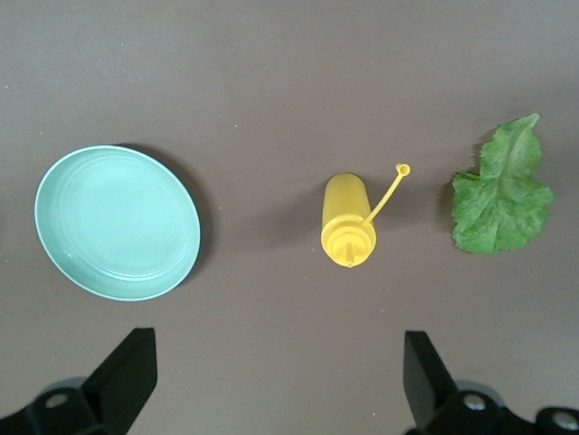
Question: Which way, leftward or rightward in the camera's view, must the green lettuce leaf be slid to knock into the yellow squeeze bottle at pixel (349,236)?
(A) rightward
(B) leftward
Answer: B

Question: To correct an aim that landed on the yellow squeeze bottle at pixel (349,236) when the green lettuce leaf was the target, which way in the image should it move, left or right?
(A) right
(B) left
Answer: A

